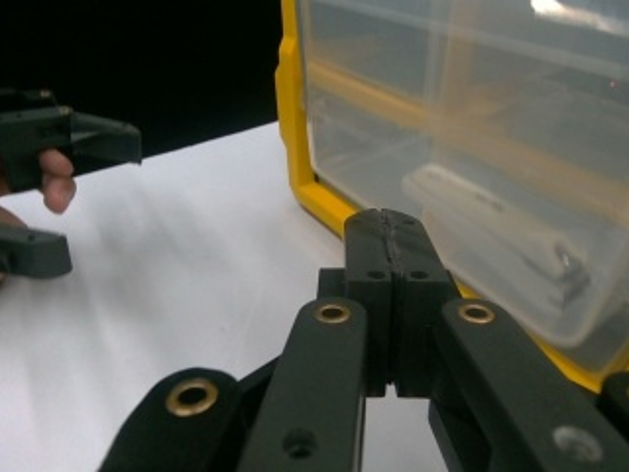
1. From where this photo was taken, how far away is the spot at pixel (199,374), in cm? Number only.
6.4
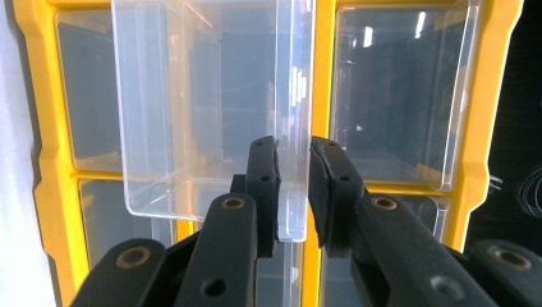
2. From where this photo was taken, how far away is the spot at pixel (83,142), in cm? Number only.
20.6
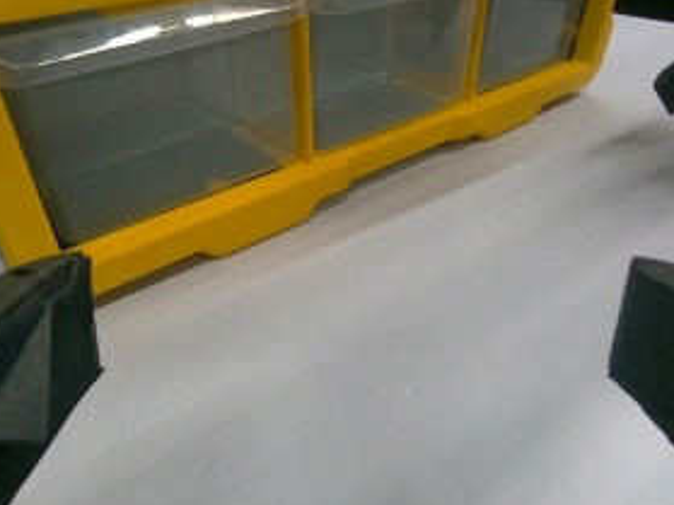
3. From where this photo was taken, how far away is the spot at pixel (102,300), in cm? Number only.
21.2
